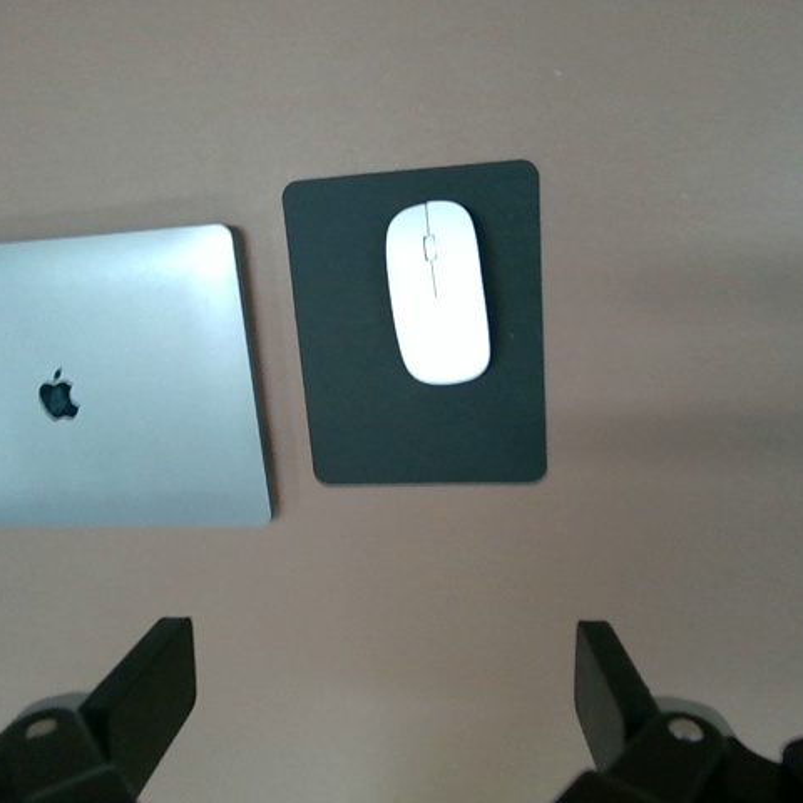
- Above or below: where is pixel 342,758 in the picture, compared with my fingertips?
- below
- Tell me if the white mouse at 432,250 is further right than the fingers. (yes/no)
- yes
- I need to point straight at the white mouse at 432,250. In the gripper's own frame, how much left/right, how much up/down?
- right by 0.014 m / up by 0.138 m
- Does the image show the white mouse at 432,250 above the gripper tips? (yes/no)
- yes
